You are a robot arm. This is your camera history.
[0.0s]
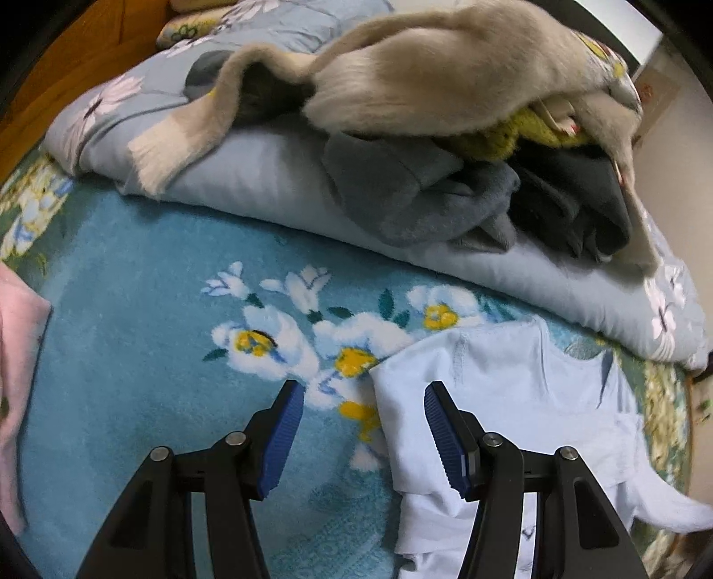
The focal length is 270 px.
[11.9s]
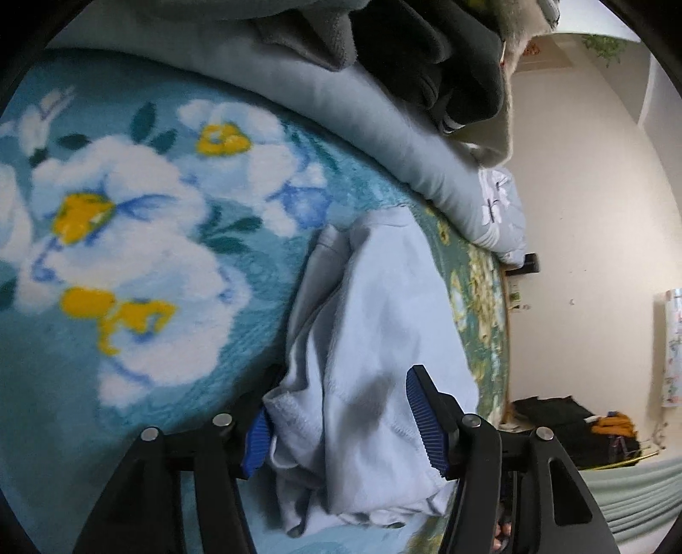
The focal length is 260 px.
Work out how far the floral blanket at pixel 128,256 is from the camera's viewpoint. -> 0.070 metres
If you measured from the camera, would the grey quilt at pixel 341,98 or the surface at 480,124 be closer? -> the grey quilt at pixel 341,98
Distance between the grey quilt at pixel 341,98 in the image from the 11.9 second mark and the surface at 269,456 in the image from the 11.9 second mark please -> 0.192 metres
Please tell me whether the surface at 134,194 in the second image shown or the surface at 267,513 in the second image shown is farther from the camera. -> the surface at 267,513 in the second image shown
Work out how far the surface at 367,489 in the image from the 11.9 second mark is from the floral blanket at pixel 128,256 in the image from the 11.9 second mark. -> 0.133 metres
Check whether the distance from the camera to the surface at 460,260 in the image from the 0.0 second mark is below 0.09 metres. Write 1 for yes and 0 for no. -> 0
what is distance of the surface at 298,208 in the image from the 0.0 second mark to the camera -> 0.186 metres
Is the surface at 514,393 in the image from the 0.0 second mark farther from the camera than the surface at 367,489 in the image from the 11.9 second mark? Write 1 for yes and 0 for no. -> 1
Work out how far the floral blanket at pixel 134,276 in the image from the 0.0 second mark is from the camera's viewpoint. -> 0.158 metres
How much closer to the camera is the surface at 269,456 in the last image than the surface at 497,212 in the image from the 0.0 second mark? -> 0.065 metres
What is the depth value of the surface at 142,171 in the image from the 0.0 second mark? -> 0.150 metres
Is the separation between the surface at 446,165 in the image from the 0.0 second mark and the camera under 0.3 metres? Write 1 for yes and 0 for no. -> 1
